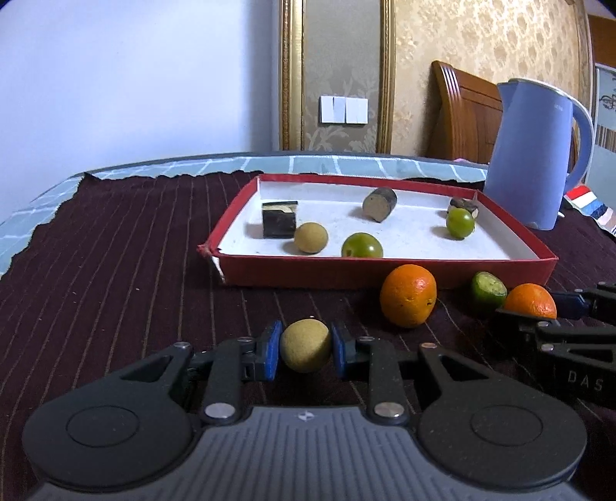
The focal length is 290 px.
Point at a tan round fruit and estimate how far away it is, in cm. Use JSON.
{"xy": [305, 348], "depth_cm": 12.8}
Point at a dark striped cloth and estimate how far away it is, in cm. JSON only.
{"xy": [116, 270], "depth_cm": 23.8}
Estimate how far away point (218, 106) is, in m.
0.811
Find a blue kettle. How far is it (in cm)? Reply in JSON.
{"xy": [534, 154], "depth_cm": 30.7}
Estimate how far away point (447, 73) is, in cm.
87.1
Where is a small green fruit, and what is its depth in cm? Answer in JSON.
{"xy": [489, 289], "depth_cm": 18.5}
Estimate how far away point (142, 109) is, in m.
0.731
